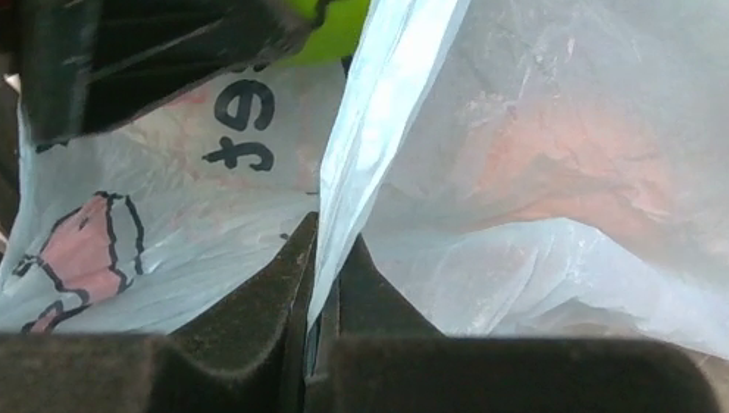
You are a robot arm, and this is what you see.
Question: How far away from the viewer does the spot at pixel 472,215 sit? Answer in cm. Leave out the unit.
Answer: 26.9

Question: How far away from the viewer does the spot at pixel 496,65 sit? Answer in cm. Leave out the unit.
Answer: 26.3

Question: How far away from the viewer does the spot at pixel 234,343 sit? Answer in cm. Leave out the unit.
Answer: 7.7

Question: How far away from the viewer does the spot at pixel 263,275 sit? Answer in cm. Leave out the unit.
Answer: 10.3

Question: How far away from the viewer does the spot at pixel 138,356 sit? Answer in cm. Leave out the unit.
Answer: 3.3

